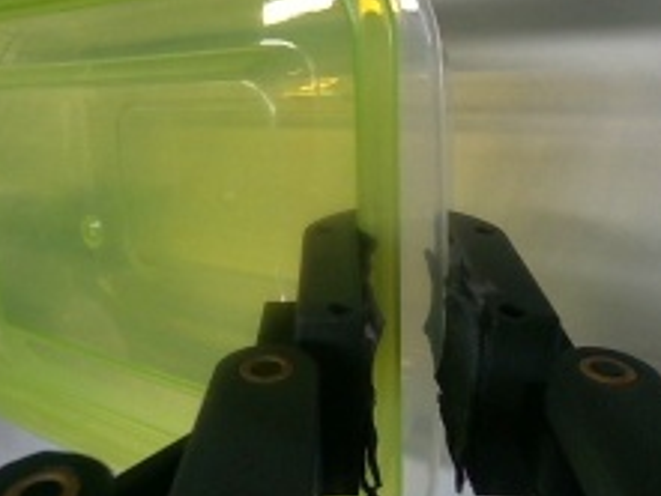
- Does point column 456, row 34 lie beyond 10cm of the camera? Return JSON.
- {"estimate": true}
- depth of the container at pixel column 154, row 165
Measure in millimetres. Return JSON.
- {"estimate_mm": 168}
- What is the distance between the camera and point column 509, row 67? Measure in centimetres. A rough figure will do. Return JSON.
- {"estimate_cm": 18}
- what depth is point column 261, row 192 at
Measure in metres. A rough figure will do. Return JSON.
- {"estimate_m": 0.15}
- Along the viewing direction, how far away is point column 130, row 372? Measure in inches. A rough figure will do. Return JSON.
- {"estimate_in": 7}
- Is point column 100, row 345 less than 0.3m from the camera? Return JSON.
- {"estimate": true}
